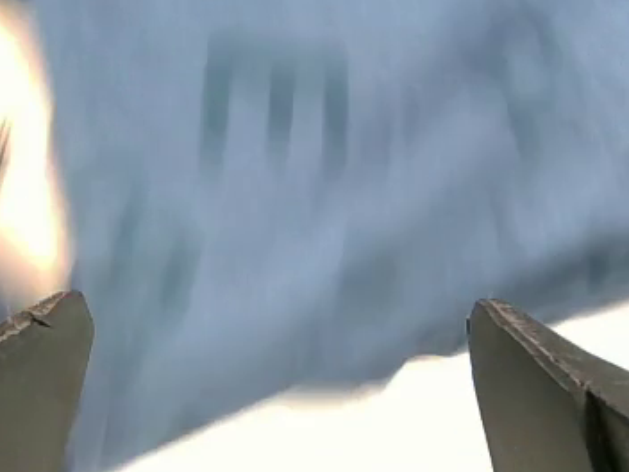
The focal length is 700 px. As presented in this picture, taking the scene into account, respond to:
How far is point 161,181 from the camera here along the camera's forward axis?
0.838ft

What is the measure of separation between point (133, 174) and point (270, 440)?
0.233 meters

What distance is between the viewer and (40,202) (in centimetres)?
24.6

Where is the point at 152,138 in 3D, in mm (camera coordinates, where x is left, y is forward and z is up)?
(60, 261, 36)

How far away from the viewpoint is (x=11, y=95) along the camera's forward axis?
260 mm

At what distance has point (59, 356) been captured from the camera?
134 mm

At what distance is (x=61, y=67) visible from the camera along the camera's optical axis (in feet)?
0.875

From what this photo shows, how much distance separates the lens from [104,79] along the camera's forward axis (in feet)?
0.877

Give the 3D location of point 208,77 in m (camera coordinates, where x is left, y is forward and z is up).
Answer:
(0.042, 0.276, 0.062)

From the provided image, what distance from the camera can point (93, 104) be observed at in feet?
0.861

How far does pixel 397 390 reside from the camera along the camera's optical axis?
47.6 cm

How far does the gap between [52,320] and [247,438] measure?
312mm

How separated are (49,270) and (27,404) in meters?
0.129

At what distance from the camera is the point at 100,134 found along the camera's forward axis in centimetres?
25.8

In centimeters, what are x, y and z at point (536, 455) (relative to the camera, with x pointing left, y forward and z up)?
(-3.4, 10.7, -3.3)
